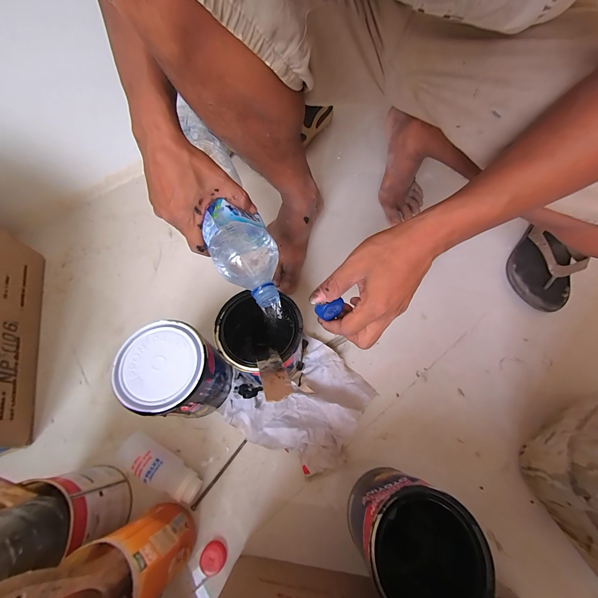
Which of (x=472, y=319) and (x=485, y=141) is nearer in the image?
(x=485, y=141)

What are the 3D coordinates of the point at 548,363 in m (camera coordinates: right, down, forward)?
(0.401, 0.104, 0.436)

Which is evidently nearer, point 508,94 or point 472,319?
point 508,94

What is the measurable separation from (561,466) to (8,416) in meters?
0.690

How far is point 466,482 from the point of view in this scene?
371mm

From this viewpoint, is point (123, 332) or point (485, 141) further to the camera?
point (123, 332)

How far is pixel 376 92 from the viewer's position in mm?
410

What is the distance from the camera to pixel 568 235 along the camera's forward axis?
326mm

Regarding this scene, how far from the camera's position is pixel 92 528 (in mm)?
298

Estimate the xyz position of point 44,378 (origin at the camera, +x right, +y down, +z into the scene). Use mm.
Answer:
(-401, 126, 428)

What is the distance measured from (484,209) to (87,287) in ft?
2.023

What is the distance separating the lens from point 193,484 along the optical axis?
346mm

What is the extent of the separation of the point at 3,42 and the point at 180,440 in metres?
0.633

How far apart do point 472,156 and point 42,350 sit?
694 millimetres

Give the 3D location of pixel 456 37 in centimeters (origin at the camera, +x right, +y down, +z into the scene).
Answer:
(18.0, -29.9, 31.0)

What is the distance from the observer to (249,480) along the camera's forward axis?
0.373 m

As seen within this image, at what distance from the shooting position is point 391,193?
53.6 centimetres

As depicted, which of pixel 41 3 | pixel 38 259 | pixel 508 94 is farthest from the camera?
pixel 38 259

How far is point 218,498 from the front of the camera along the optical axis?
36.5 cm

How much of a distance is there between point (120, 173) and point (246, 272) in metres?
0.469

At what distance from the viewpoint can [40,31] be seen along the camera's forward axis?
0.405 meters

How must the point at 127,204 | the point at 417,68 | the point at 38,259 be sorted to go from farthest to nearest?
1. the point at 127,204
2. the point at 38,259
3. the point at 417,68

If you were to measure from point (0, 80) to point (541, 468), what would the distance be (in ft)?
3.053
